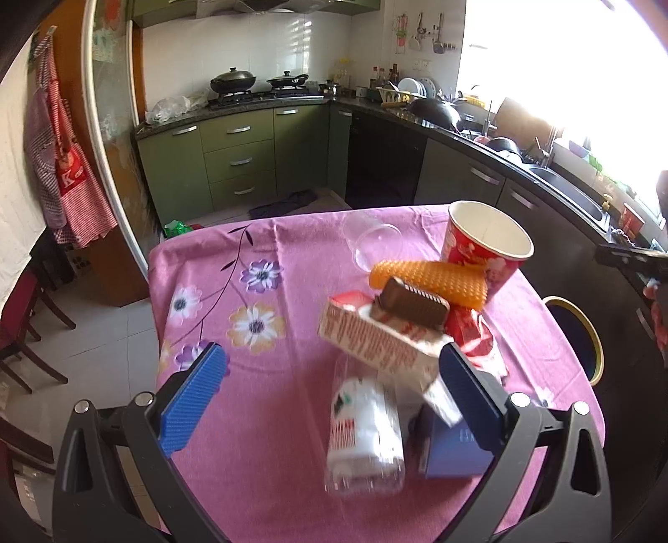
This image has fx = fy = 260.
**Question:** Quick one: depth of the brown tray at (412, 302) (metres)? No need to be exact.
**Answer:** 0.21 metres, roughly.

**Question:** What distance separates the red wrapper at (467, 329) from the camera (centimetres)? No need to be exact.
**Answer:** About 24 centimetres from the camera.

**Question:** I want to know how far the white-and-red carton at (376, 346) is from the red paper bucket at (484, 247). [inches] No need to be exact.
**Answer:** approx 7 inches

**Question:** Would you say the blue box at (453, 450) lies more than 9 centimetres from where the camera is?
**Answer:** Yep

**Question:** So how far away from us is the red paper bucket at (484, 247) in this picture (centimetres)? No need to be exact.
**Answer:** About 27 centimetres from the camera.

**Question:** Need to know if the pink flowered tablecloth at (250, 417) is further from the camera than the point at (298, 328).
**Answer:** Nope

